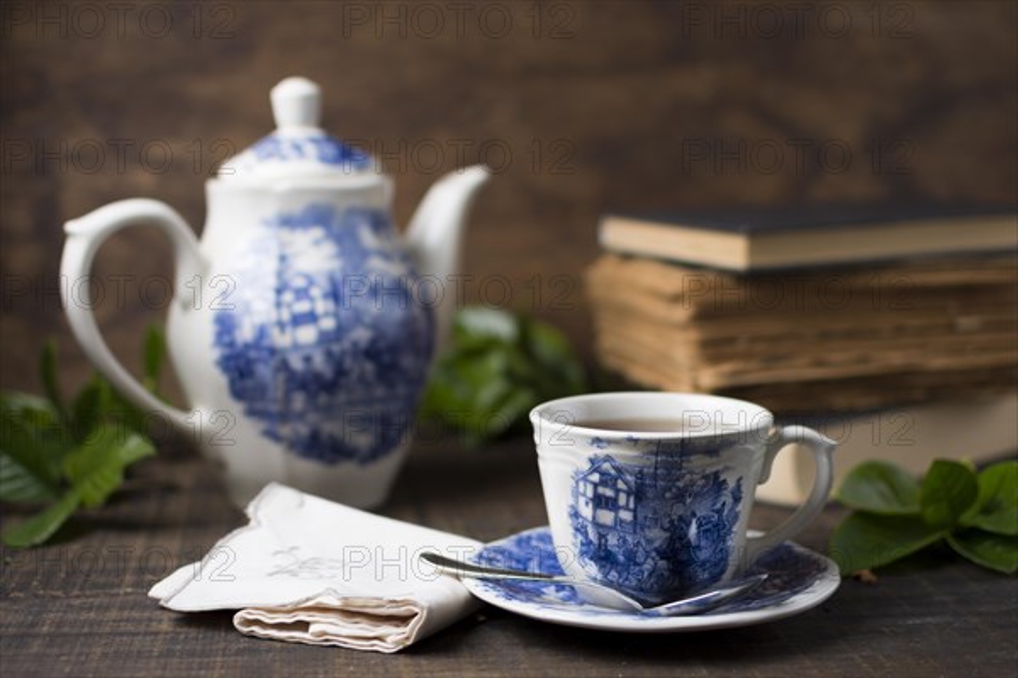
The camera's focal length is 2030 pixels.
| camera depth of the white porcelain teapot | 971mm |
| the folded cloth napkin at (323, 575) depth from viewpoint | 841mm |
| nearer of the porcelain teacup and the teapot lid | the porcelain teacup |
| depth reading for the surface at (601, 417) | 873mm |
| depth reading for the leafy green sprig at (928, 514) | 905mm |
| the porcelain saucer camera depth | 802mm |
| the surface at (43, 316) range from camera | 1211mm |
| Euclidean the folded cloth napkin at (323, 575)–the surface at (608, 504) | 125mm |
